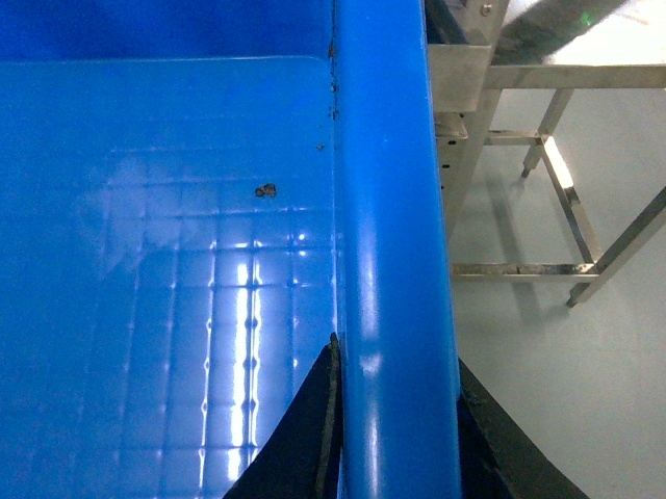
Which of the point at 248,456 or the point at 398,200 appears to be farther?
the point at 248,456

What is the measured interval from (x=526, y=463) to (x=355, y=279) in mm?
40

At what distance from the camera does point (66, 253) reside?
0.759 feet

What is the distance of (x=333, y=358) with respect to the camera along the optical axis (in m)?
0.084

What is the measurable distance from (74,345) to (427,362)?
0.219 metres

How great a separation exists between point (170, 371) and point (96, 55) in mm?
213

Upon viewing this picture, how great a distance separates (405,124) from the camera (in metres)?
0.075

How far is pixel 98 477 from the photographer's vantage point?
0.203 metres

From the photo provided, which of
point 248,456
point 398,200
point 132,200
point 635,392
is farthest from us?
point 635,392

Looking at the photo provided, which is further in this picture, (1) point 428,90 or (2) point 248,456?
(2) point 248,456

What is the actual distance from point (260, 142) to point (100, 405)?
0.167 m

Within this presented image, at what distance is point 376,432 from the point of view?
0.216 ft

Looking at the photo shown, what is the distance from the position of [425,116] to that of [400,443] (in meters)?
0.056

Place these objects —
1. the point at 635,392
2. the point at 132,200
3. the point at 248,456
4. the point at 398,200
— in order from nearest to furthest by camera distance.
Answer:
the point at 398,200, the point at 248,456, the point at 132,200, the point at 635,392

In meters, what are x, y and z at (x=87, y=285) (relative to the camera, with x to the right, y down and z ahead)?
(-0.138, 0.015, 0.226)

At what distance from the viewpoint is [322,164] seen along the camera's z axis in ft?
0.816

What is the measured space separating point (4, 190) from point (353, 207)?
265 millimetres

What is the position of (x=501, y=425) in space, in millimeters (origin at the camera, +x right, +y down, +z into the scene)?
(27, 29, 71)

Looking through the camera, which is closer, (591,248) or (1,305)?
(1,305)

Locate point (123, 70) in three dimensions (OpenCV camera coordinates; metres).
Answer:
(-0.142, -0.123, 0.270)

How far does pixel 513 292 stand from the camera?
1.067m

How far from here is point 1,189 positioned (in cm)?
24.3

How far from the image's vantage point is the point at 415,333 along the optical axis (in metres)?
0.069
